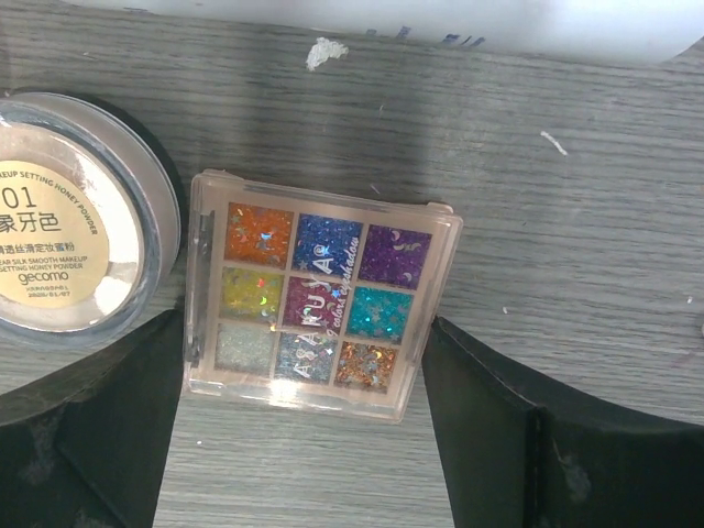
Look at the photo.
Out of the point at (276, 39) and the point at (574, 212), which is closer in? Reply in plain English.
the point at (276, 39)
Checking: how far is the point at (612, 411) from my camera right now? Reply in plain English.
The camera is 78 mm from the point at (612, 411).
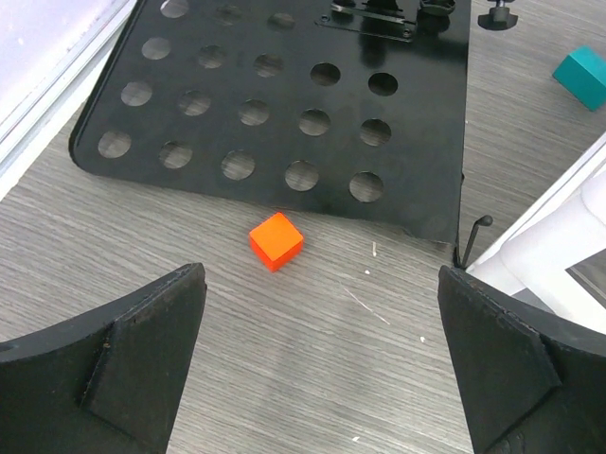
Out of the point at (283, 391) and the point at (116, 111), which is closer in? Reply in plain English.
the point at (283, 391)
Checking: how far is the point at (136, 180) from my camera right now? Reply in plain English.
The camera is 272 mm from the point at (136, 180).
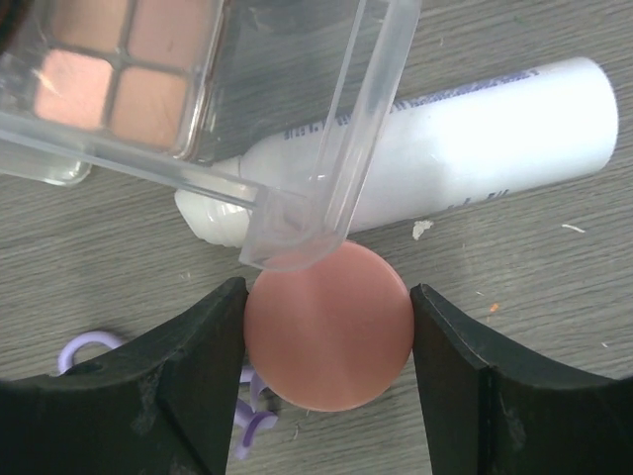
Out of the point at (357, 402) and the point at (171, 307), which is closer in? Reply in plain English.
the point at (357, 402)
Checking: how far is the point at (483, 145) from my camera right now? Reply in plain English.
The camera is 143 mm from the point at (483, 145).
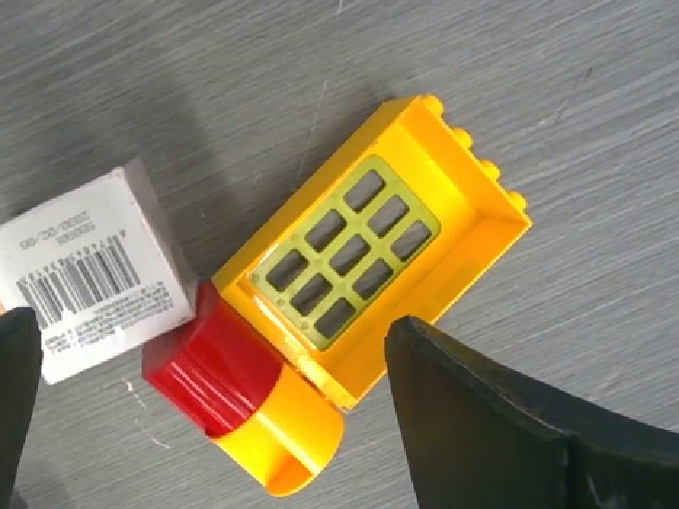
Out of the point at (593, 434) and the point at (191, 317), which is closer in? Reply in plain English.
the point at (593, 434)
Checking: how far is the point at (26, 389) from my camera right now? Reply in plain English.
The camera is 129 mm from the point at (26, 389).
